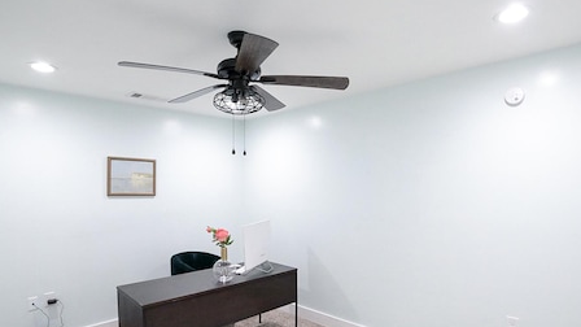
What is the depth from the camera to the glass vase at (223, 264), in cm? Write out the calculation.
Edge pixels: (224, 246), (224, 283)
True size parallel to the image plane: about 31.9 cm
Size in pixels = 283 - 246 = 37 px
Focal length: about 330 px
Distance from the camera = focal length * true size / size in pixels = 330 * 31.9 / 37 = 284.5 cm
